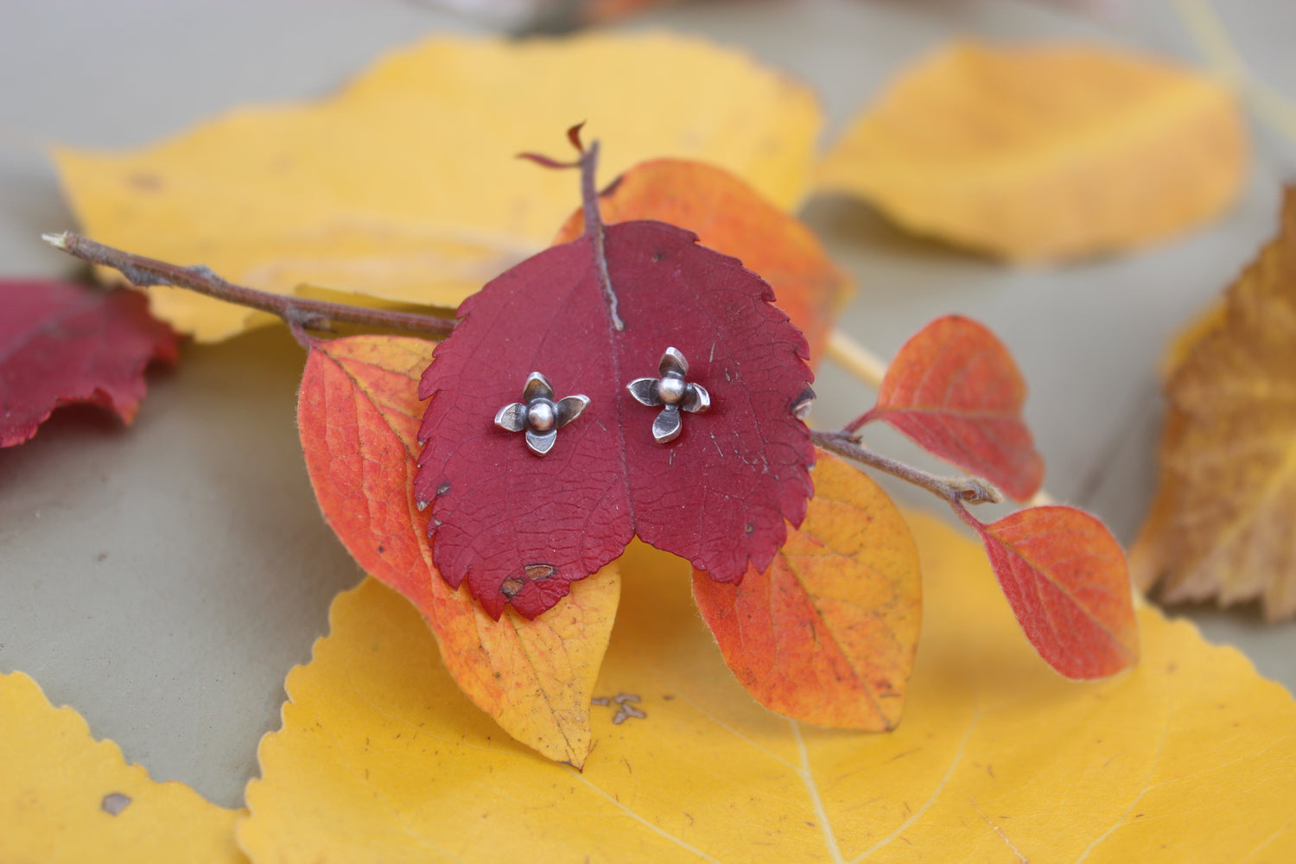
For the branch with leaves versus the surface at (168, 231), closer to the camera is the branch with leaves.
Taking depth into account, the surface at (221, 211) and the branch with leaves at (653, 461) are 0.09 meters apart.
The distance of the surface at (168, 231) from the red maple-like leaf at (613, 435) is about 0.09 meters.
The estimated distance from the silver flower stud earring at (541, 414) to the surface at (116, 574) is 0.06 meters.
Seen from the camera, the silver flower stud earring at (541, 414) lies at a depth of 0.13 meters.
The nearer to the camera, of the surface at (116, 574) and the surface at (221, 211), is the surface at (116, 574).
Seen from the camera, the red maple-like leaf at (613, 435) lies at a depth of 0.13 meters.
